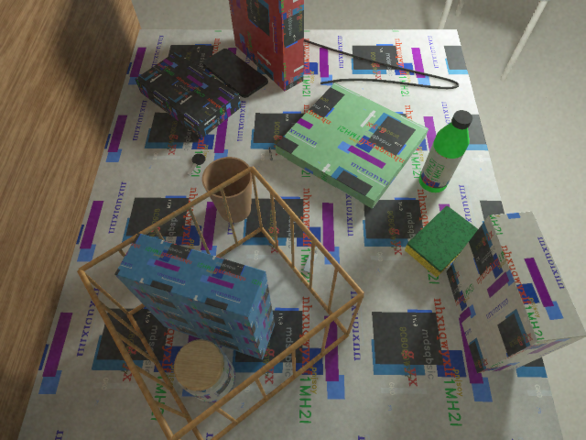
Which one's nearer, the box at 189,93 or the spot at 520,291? The closer one is the spot at 520,291.
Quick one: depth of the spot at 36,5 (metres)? Around 0.665m.
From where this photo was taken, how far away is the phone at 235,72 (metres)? Somewhere near 0.993m.
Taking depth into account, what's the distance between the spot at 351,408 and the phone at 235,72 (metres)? My estimate is 0.743m.
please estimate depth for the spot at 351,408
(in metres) Maybe 0.646m.
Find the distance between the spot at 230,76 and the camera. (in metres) Its depth is about 0.988m.
